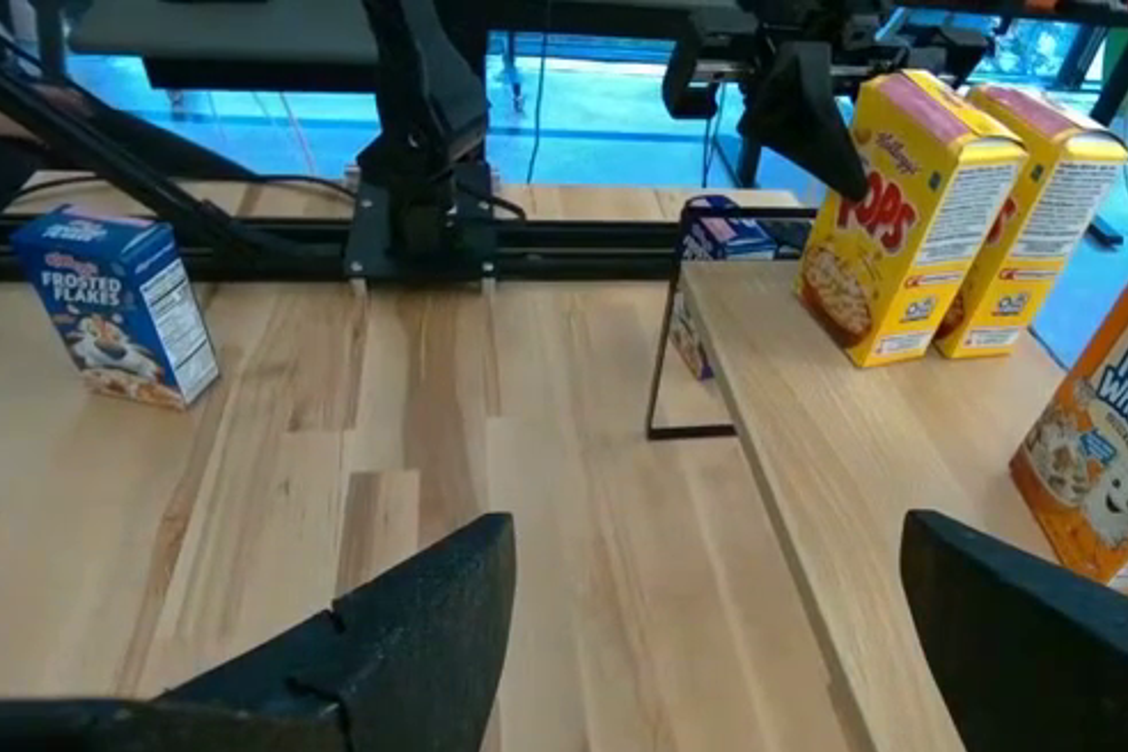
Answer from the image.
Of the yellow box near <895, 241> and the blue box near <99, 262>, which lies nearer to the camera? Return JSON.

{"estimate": "yellow box"}

